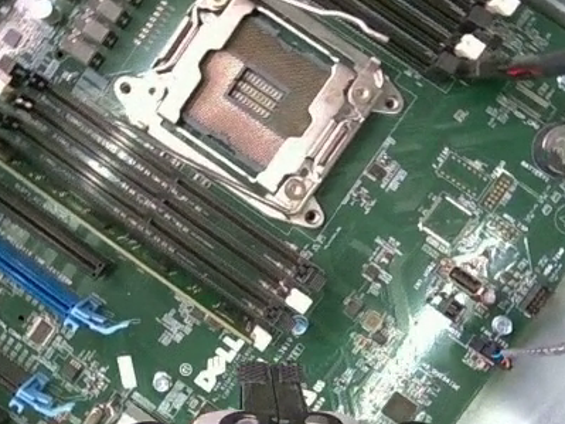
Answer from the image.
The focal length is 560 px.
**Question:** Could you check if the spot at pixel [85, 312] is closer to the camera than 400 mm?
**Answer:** yes

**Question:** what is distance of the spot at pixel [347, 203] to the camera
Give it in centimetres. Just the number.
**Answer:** 23.1

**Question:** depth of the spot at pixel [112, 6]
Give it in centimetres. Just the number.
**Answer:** 22.3

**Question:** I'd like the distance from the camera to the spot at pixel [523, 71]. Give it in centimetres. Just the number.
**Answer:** 20.3

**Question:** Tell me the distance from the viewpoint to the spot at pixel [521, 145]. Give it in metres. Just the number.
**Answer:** 0.230

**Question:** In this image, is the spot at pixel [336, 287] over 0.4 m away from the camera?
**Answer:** no

